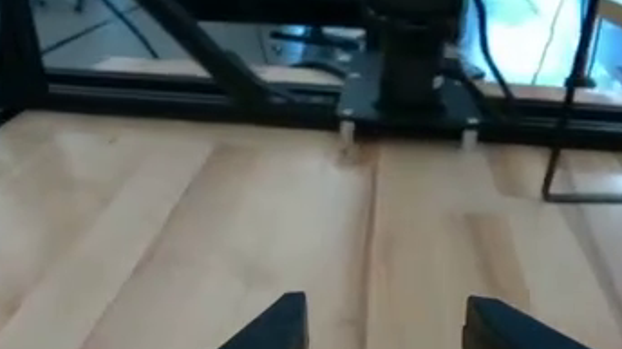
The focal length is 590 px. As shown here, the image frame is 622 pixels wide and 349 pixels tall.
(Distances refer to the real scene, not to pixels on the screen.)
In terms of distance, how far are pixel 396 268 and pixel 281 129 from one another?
0.224 m

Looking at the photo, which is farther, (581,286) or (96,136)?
(96,136)

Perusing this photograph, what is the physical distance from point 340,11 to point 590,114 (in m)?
0.387

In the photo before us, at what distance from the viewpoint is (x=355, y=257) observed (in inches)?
14.08

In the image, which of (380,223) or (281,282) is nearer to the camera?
(281,282)

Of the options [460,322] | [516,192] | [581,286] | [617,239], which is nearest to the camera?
[460,322]

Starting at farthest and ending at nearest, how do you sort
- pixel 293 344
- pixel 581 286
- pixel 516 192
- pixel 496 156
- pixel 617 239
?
1. pixel 496 156
2. pixel 516 192
3. pixel 617 239
4. pixel 581 286
5. pixel 293 344

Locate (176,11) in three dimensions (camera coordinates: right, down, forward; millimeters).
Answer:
(-113, -137, 514)

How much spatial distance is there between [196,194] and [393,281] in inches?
6.47

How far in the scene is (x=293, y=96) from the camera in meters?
0.534

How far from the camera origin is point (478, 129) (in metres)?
0.500

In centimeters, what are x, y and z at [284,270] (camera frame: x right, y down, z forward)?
(-1.5, 5.7, 34.5)

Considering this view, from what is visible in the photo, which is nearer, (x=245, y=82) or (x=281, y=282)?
(x=281, y=282)

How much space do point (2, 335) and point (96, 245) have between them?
83 millimetres

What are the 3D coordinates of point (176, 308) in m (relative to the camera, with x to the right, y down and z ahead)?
(-0.071, 0.072, 0.314)

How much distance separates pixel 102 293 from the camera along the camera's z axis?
12.77 inches

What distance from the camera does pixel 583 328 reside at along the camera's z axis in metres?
0.302

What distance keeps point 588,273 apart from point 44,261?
1.068ft

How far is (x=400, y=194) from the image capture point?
432 mm

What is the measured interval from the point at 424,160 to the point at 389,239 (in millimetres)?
126

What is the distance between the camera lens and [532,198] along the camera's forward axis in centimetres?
43.0

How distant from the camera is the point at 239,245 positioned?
1.208 ft

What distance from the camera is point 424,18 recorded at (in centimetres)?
47.8
